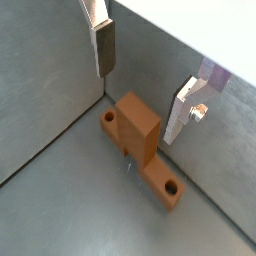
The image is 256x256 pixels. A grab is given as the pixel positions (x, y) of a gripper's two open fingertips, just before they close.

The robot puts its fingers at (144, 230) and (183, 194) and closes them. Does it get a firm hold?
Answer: No

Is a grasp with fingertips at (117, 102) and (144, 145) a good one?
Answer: No

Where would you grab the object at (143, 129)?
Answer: [[129, 160], [163, 123]]

